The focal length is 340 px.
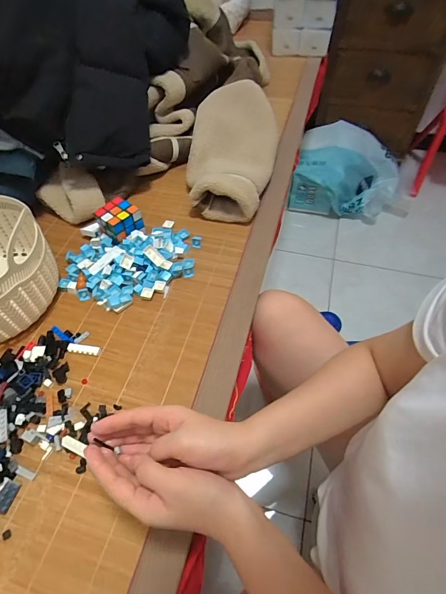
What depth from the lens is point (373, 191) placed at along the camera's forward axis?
139.0 centimetres

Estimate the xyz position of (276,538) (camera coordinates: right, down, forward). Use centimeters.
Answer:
(4.8, 21.9, 30.8)

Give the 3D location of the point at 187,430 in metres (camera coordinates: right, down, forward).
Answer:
(-0.033, 0.124, 0.314)

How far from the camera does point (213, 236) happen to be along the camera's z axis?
0.641 m

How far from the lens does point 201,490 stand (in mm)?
294

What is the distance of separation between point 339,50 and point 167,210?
907 millimetres

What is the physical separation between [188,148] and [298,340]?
1.660 feet

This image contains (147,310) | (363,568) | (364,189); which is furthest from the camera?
(364,189)

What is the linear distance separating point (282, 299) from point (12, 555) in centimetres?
46.7

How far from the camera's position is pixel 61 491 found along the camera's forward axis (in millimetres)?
397

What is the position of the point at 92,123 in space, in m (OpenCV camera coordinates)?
(-0.243, -0.324, 0.634)

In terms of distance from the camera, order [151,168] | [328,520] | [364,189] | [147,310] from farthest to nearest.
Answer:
[364,189] → [151,168] → [147,310] → [328,520]

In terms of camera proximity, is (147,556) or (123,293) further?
(123,293)

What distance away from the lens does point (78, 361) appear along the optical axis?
495 mm

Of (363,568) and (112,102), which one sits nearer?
(363,568)

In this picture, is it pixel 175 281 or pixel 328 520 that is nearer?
pixel 328 520

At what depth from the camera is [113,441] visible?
352 mm

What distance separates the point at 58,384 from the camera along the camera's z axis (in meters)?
0.473

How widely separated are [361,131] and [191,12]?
2.648ft

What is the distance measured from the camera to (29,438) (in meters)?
0.421

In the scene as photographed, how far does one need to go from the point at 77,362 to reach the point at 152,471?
25.2 cm

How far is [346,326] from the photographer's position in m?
1.126

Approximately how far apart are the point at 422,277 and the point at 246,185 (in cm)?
84.2
